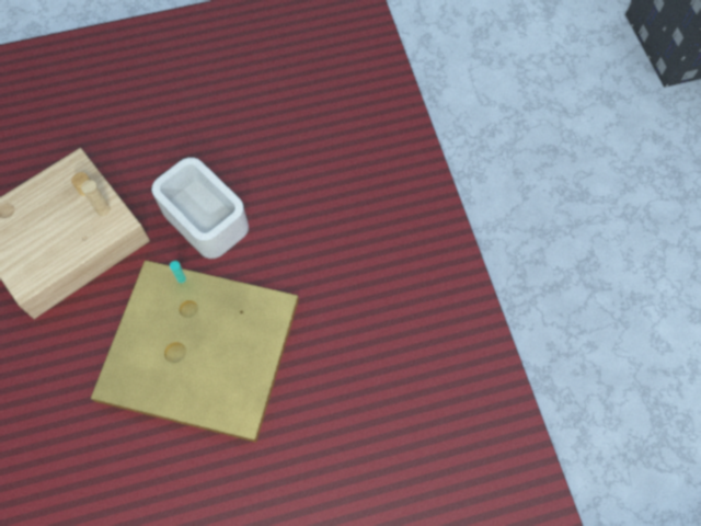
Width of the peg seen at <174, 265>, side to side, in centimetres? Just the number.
1.1

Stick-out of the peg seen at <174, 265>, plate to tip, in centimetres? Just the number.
3.7

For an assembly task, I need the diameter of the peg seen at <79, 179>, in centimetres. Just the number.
2.0

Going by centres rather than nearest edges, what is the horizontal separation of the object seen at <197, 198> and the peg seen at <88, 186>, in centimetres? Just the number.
11.3

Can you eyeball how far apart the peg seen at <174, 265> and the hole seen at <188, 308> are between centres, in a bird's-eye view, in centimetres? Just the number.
4.0

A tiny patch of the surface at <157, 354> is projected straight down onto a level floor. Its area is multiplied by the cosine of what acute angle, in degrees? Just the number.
0

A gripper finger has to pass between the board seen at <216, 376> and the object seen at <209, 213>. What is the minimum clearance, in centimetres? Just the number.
2.7

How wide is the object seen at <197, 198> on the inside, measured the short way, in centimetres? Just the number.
5.3

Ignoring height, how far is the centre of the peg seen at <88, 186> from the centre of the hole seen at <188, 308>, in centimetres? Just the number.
15.6

